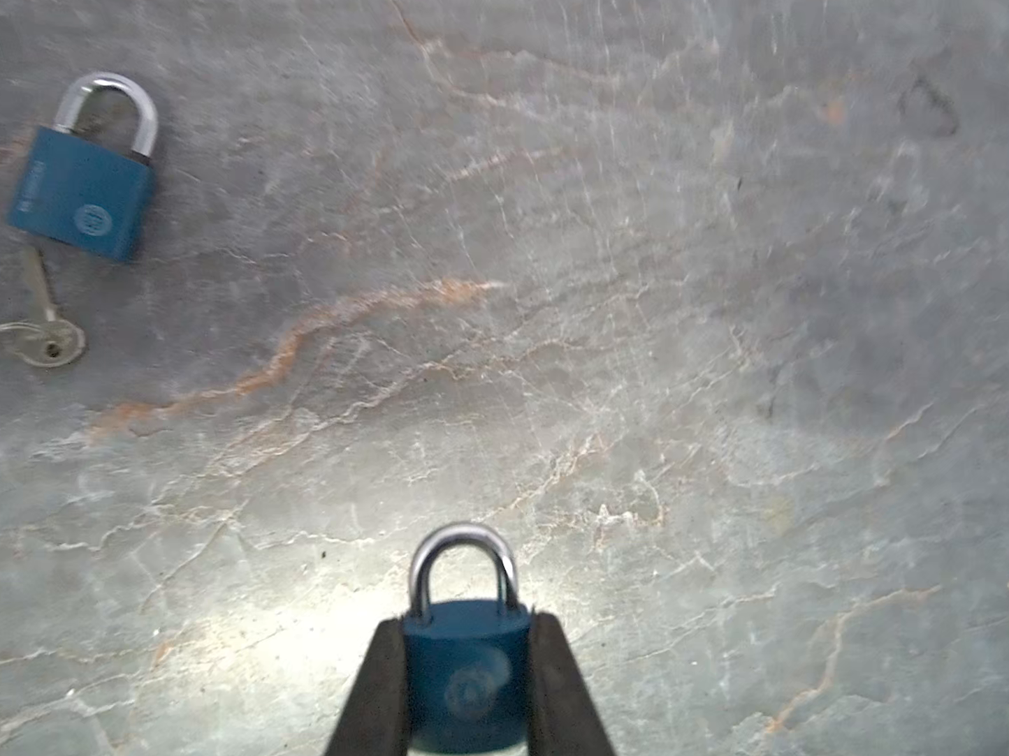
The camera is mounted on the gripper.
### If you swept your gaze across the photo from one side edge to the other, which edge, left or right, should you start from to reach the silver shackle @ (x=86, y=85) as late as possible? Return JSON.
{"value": "right"}

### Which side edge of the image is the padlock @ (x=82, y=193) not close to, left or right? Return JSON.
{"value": "right"}

